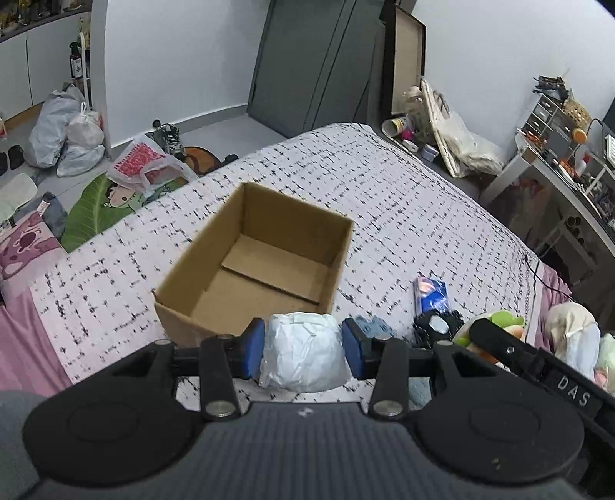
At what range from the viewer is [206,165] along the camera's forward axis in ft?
3.975

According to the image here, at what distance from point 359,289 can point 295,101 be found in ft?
4.478

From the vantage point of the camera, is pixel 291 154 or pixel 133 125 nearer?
pixel 291 154

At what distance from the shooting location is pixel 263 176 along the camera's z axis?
1.682 feet

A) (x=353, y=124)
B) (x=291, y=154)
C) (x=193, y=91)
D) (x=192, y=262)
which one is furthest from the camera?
(x=193, y=91)

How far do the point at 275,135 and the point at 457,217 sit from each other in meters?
1.255

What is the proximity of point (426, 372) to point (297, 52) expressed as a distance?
63.17 inches

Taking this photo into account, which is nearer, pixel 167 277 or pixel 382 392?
pixel 382 392

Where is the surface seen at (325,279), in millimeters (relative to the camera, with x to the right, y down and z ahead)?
(28, 31, 388)

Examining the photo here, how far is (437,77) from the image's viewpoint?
0.928 metres

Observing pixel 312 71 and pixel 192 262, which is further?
pixel 312 71

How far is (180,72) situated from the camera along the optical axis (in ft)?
3.538

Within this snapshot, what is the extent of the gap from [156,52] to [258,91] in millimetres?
742

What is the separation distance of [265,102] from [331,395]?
167.9 cm

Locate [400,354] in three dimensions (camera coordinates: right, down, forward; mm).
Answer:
(32, 33, 88)

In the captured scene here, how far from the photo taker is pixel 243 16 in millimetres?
1076

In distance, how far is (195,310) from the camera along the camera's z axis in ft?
1.065

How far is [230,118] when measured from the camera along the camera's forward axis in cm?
156.9

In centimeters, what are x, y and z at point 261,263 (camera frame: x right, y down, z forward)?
(-5.9, 0.9, 38.9)

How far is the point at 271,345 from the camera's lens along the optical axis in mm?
131

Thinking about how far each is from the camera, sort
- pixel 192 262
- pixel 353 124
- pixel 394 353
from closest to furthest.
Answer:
pixel 394 353 < pixel 192 262 < pixel 353 124

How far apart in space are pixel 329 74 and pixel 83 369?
1.475 metres

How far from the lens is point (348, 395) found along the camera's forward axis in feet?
0.970
